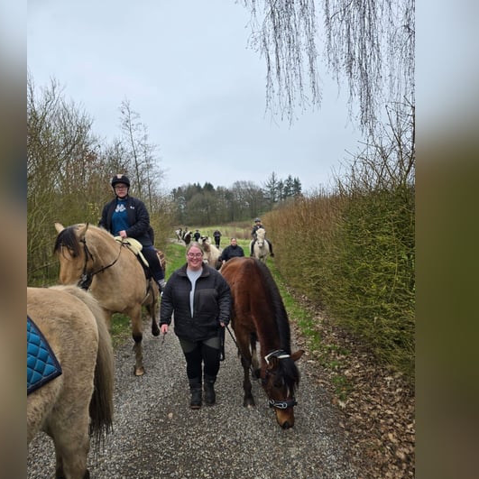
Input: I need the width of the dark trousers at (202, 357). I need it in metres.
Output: 0.41 m
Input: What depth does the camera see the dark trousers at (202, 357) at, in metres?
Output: 4.14 m
